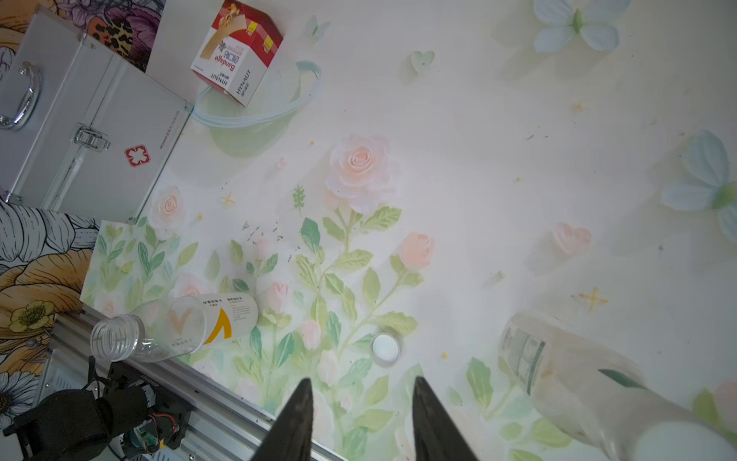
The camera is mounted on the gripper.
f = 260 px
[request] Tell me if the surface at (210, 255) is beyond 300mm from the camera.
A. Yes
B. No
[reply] A. Yes
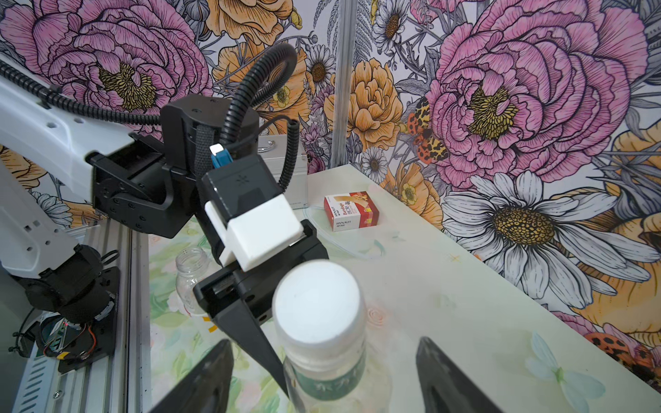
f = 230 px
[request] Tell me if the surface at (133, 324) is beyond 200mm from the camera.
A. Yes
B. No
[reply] A. Yes
